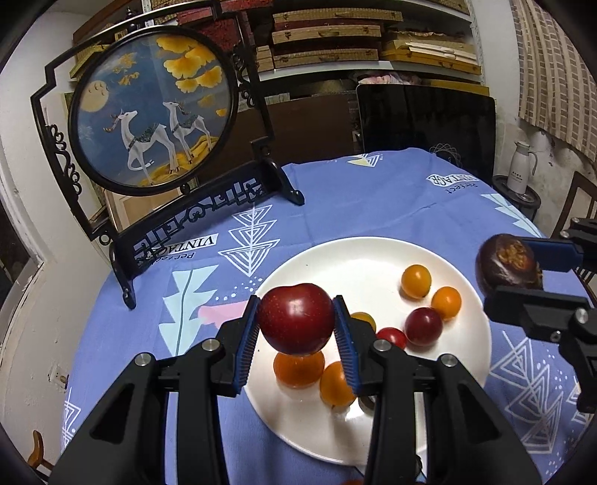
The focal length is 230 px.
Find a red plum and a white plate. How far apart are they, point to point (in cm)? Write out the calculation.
Red plum: pixel (296, 317), depth ≈ 9.5 cm
White plate: pixel (373, 261), depth ≈ 27.8 cm
Gap across the image ≈ 9.9 cm
Depth gap = 27.8 - 9.5 = 18.3 cm
Distance = √(gap across the image² + depth gap²) = √(9.9² + 18.3²) = 20.8 cm
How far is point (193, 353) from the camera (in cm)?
7.0
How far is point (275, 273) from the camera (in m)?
0.263
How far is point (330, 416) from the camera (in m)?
0.158
